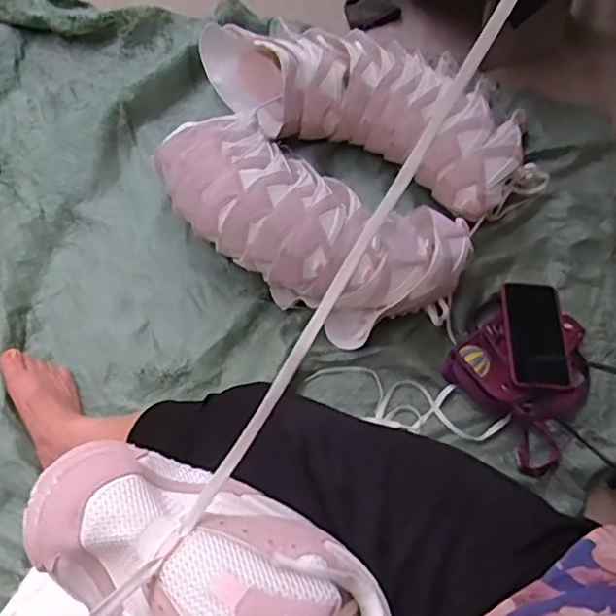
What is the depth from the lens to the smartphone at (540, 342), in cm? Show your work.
Opposite edges: (528, 283), (543, 387)
Physical span across the view ≈ 14.6 cm
Span in the image = √((543 − 528)² + (387 − 283)²) = 105 px
Focal length ≈ 620 px
Distance = focal length × physical span ÷ span in the image = 620 × 14.6 ÷ 105 = 86.2 cm
